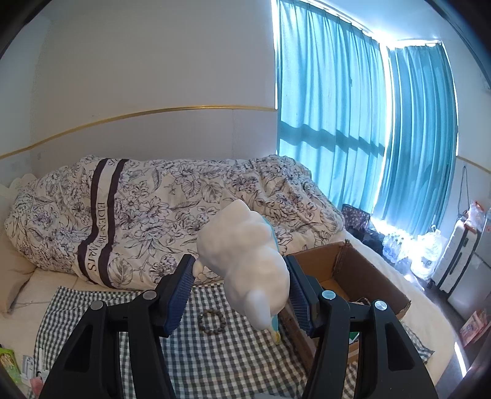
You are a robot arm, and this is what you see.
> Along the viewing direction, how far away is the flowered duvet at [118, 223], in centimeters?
65.9 centimeters.
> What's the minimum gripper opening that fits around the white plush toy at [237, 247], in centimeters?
3.9 centimeters.
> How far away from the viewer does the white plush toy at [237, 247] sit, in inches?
3.6 inches.
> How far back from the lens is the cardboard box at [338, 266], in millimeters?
495 millimeters.
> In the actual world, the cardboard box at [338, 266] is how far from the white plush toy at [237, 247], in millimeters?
526 millimeters.
